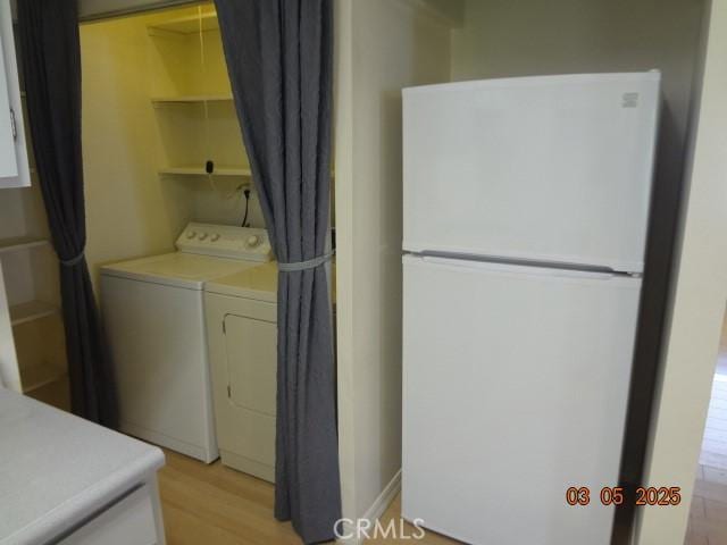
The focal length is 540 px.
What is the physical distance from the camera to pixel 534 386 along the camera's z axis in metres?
1.75

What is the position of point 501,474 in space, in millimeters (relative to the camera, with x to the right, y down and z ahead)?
(481, 703, 1874)

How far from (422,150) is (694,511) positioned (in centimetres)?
190

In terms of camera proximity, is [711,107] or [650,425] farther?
[650,425]

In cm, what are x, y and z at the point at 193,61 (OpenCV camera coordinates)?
(-95, -117, 299)

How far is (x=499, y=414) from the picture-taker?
1833 millimetres

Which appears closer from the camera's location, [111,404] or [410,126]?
[410,126]

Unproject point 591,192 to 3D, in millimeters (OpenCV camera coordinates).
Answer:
(664, -234, 1567)

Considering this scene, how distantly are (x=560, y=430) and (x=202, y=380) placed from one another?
152cm

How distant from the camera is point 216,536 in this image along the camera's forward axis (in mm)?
2092

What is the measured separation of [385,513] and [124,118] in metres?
2.28

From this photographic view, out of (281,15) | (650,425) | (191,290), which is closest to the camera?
(281,15)

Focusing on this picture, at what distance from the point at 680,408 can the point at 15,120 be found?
1.79 meters

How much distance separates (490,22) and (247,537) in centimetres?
234

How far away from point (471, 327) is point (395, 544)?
917mm

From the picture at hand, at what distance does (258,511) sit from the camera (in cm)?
223

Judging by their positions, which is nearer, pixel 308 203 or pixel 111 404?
pixel 308 203

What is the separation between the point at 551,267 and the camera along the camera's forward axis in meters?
1.68

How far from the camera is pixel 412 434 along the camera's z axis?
2023 mm

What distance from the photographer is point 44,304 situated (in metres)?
2.61

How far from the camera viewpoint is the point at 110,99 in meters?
2.67

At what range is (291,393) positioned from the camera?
1.89 m

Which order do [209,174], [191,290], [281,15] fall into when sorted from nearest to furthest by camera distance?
[281,15] → [191,290] → [209,174]
